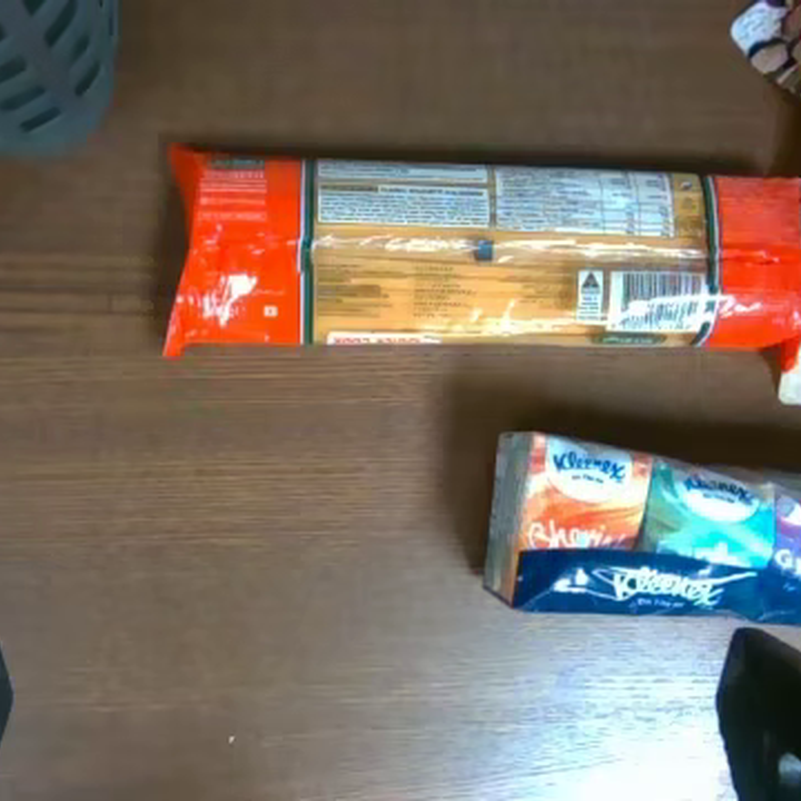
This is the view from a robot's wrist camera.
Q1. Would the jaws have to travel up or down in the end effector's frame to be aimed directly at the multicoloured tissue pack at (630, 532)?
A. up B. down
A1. B.

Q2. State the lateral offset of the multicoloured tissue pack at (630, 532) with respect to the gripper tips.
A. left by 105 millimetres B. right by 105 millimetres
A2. B.

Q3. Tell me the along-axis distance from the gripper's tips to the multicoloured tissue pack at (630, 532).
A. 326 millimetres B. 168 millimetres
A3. B.

